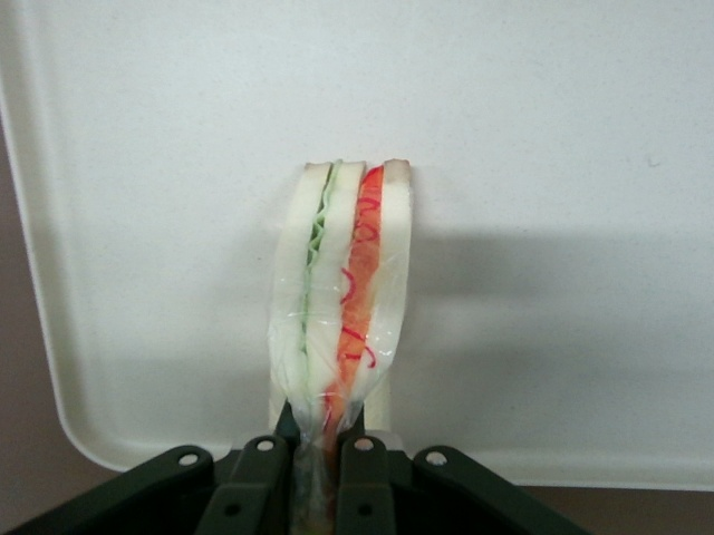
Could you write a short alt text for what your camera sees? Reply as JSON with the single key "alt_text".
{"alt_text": "A black gripper with a sandwich in clear plastic wrap between its jaws, above a pale tray with rounded corners."}
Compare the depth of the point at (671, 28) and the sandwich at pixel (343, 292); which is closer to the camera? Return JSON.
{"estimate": "sandwich at pixel (343, 292)"}
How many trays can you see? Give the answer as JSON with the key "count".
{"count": 1}
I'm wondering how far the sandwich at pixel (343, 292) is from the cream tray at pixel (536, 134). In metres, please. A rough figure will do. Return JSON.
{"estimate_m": 0.11}
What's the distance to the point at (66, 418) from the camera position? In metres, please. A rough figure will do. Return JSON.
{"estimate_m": 0.23}
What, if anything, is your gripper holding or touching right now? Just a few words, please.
A plastic-wrapped sandwich
